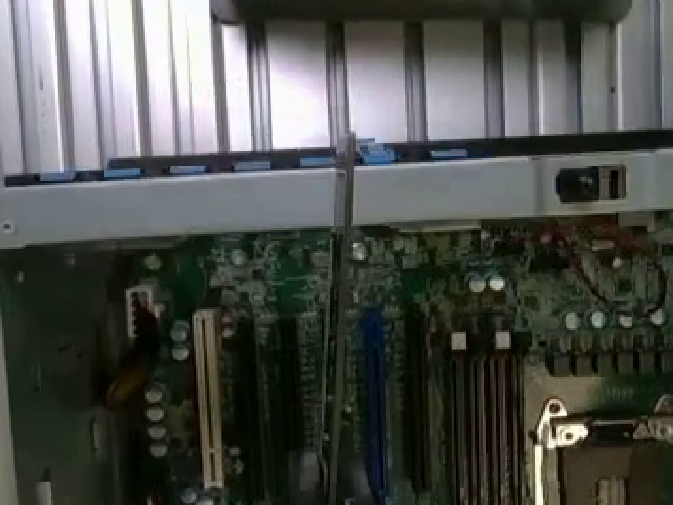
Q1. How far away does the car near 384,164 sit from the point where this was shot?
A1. can't see any car

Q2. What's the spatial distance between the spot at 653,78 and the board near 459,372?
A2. approx. 17.8 centimetres

